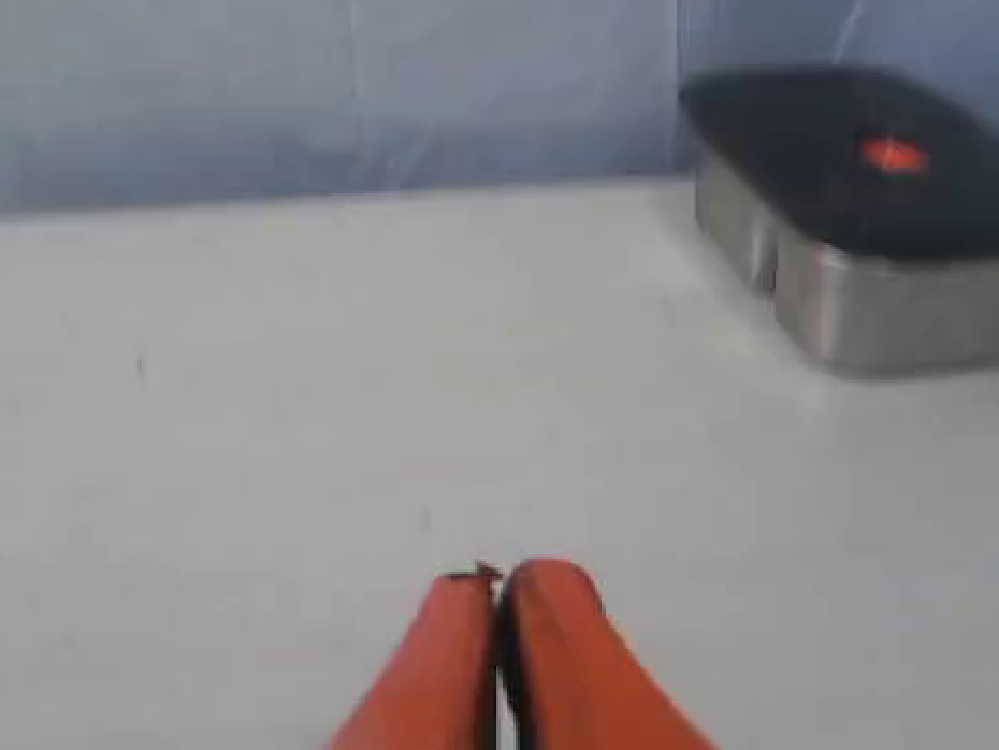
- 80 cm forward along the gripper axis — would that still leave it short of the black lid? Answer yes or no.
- No.
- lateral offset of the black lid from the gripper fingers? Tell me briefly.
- 17.8 cm right, approximately.
